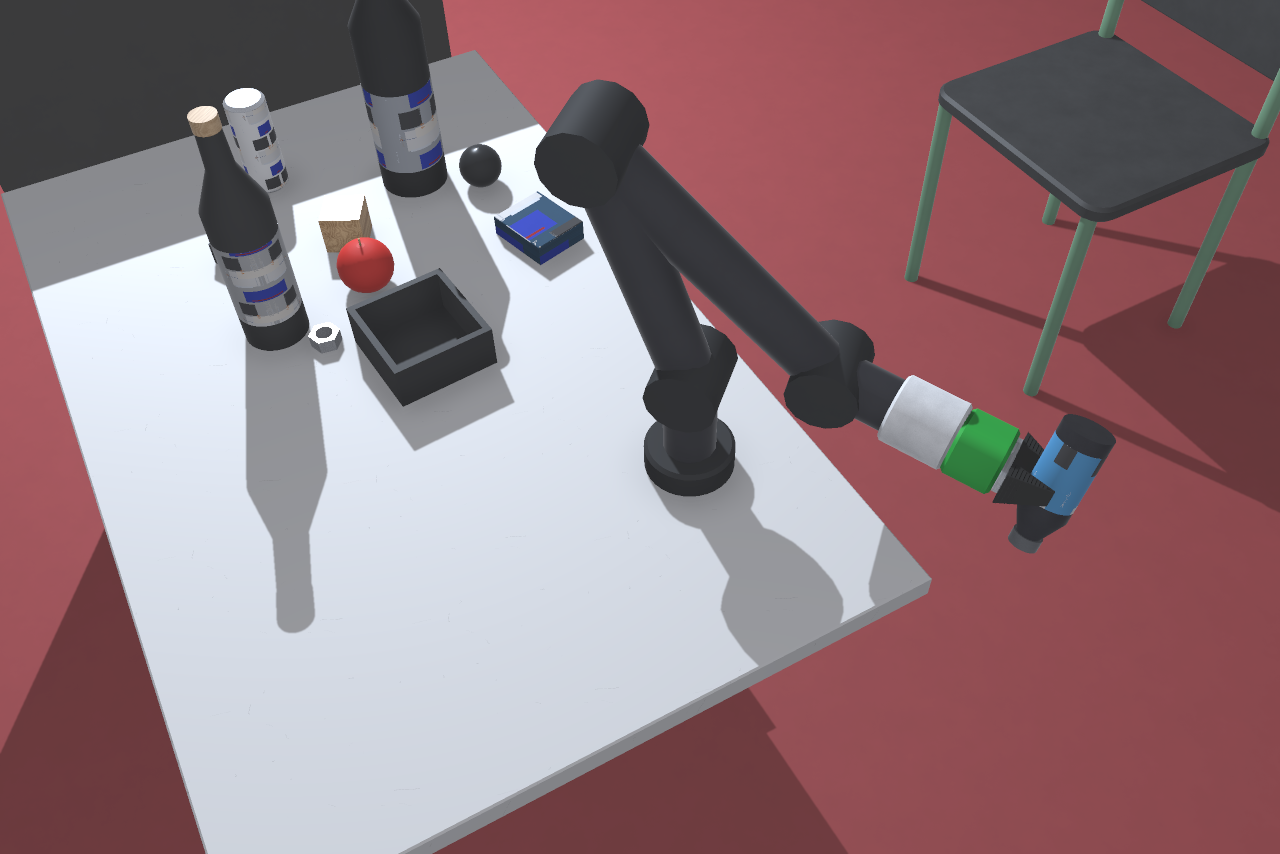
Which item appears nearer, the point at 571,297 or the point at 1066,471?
the point at 1066,471

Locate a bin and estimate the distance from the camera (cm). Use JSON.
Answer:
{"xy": [420, 331], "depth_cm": 139.9}

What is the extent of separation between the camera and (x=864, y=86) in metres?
2.986

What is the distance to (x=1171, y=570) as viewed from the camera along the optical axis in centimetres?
200.8

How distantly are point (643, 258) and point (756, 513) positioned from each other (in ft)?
1.058

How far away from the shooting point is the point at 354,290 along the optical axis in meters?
1.432

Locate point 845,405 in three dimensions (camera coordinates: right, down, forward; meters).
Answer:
(0.199, -0.021, 1.134)

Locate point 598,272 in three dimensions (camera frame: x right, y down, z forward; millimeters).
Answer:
(-52, -193, 1467)

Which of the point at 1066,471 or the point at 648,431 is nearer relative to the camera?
the point at 1066,471

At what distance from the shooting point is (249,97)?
59.03 inches

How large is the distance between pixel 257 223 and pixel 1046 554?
1429 millimetres

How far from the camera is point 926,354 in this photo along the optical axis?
2358 mm

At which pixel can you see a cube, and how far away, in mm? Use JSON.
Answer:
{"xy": [344, 220], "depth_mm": 1464}

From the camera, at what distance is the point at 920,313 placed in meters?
2.436

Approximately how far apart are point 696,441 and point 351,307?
450 mm

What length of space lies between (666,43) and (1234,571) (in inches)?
76.78

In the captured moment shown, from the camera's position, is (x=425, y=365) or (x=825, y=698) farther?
(x=825, y=698)

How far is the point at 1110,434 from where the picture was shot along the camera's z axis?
1078 millimetres

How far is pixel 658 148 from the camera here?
9.284ft
